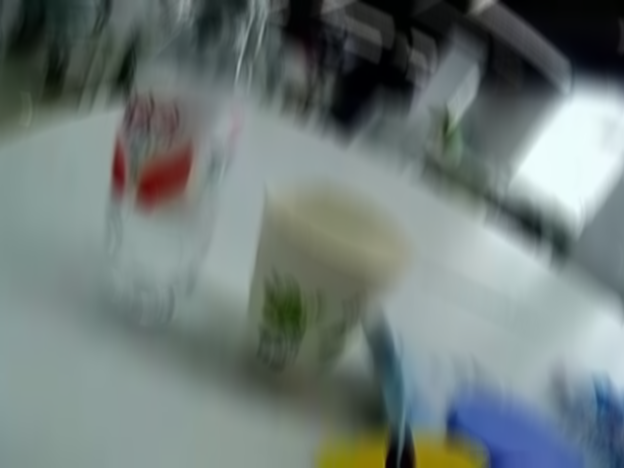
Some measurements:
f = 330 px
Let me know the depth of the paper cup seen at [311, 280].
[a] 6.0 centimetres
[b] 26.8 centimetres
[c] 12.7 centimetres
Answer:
[c]
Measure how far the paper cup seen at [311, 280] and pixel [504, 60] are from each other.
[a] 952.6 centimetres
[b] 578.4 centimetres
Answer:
[b]
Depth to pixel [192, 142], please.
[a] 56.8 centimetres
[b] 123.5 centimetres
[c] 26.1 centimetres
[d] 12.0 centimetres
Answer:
[d]
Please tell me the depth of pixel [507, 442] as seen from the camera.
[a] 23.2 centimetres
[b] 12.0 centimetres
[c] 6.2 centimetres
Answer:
[b]
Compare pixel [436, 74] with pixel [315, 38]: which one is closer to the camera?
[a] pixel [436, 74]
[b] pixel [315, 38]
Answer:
[b]
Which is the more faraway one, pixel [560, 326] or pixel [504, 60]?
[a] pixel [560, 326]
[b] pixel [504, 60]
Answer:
[b]
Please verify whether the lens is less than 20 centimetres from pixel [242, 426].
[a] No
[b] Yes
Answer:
[b]
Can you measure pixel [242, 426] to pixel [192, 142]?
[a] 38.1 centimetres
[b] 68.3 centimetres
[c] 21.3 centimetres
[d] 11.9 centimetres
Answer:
[d]
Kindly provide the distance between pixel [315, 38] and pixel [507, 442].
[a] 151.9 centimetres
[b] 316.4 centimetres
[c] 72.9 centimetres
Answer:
[b]
